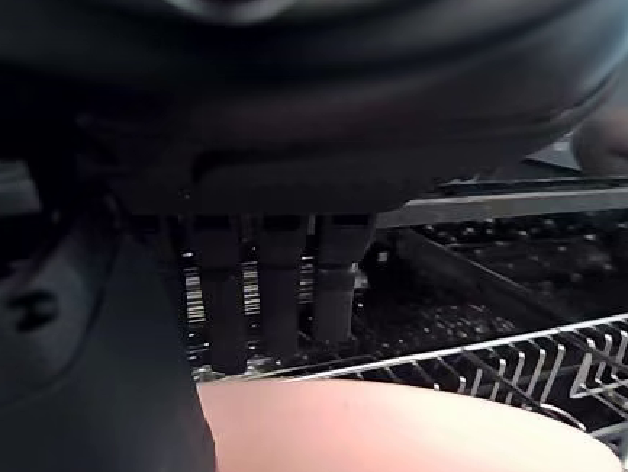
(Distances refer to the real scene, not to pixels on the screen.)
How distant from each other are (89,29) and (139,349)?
0.130ft

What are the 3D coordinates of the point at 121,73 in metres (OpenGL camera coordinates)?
(-0.021, 0.017, -0.046)

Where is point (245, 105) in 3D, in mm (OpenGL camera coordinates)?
(-8, 15, -52)

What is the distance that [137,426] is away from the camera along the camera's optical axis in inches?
2.25

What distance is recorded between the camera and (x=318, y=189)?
0.231 ft

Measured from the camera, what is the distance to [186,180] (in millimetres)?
63

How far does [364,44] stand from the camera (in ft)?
0.165

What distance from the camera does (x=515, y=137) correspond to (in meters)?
0.065

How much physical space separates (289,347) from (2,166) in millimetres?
103

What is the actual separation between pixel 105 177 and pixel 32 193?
0.40 inches

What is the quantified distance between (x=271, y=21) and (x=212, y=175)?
0.075 feet

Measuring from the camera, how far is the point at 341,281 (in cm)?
12.5

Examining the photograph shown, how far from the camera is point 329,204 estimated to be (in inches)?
3.03

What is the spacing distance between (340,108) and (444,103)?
13 mm

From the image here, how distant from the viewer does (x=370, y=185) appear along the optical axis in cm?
7.0

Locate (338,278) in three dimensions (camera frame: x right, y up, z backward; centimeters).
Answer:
(0.7, -1.2, -12.5)

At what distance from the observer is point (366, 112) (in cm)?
5.6
